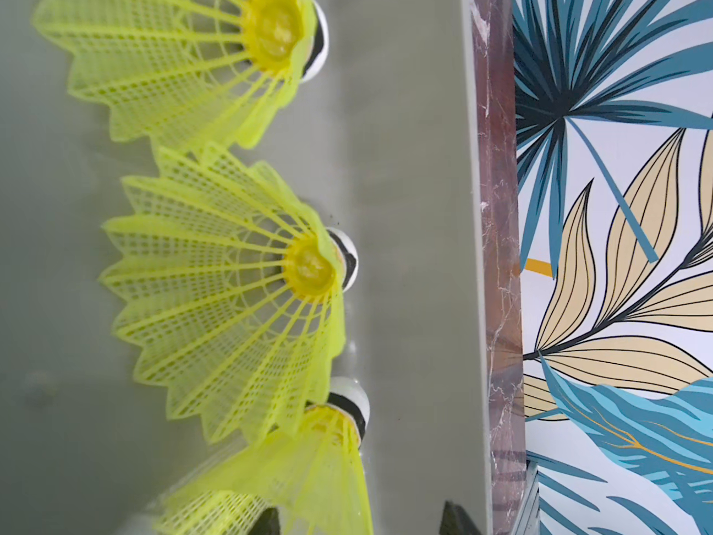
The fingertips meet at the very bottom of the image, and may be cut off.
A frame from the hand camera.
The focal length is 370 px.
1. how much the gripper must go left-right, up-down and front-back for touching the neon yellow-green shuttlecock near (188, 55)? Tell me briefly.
Approximately 4.8 cm left, 10.1 cm up and 5.9 cm forward.
